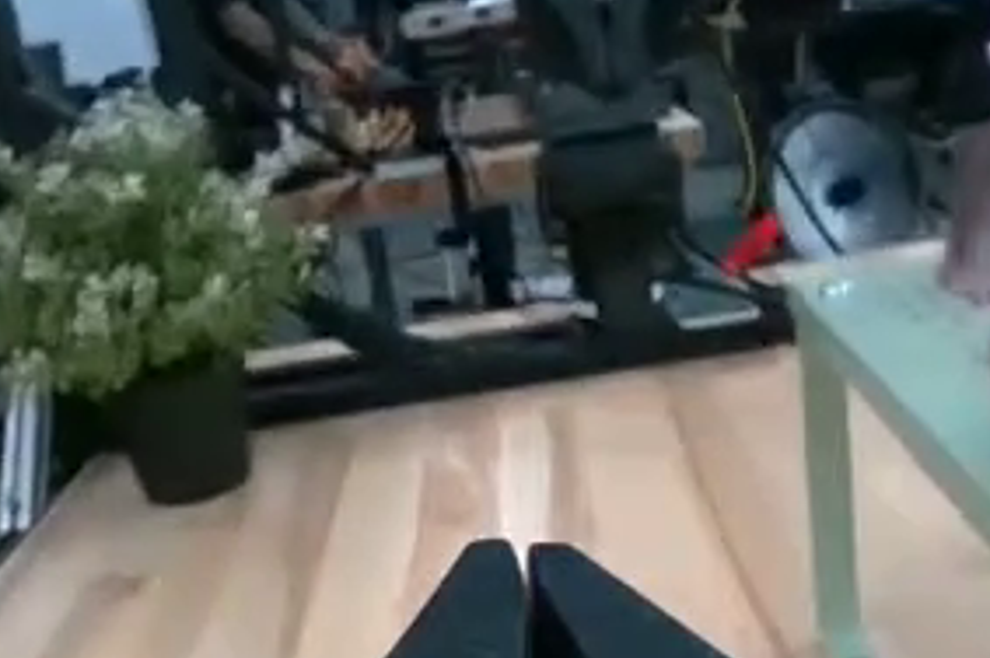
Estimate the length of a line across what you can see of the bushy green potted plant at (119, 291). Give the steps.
True span: about 15.9 cm
Edge pixels: (85, 397), (182, 105)
Span in the image = sqrt((182 - 85)^2 + (397 - 105)^2) = 308 px
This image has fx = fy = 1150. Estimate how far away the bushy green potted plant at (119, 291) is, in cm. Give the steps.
Depth = focal length * true span / span in the image = 1150 * 15.9 / 308 = 59.4 cm
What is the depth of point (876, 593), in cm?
43.2
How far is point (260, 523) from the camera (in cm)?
60.0
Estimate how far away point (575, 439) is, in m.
0.621
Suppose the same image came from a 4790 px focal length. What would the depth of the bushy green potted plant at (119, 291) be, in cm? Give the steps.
Depth = focal length * true span / span in the image = 4790 * 15.9 / 308 = 247.3 cm
